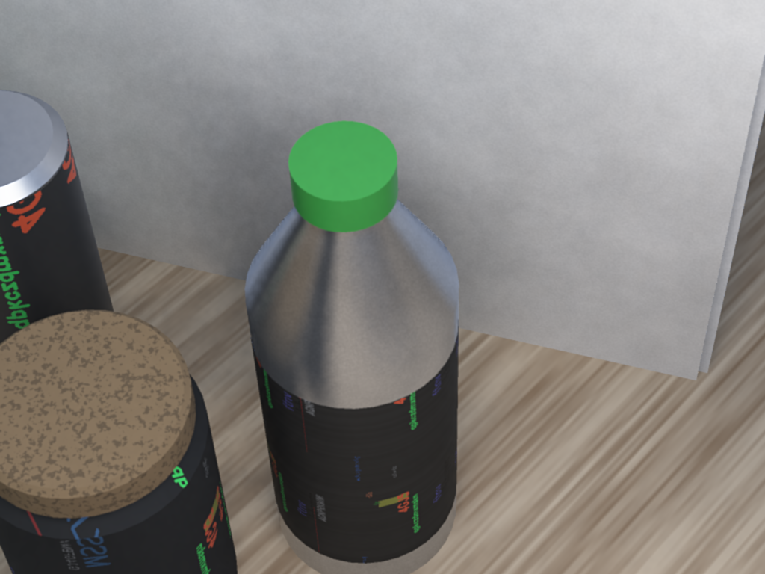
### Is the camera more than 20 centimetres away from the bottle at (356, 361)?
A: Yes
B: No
A

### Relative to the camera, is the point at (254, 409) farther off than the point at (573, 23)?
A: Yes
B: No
A

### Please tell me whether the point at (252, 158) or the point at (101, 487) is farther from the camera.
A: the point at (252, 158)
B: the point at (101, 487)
A

